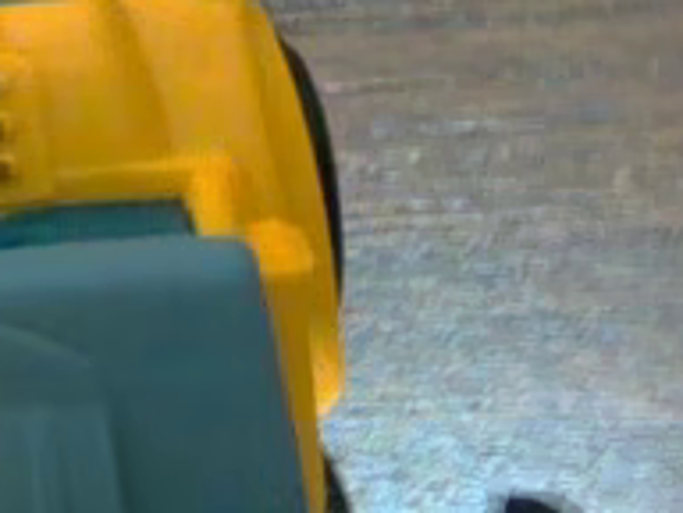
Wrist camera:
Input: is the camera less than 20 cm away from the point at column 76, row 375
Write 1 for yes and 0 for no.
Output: 1
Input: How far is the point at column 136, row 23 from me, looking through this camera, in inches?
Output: It's 3.5 in away.
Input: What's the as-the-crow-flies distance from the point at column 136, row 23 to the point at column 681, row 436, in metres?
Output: Somewhere around 0.095 m.
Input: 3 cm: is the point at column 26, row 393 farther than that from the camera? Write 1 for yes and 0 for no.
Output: 1
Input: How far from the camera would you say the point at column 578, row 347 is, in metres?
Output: Maybe 0.150 m.
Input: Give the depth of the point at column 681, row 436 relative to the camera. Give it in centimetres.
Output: It's 15.6 cm away.
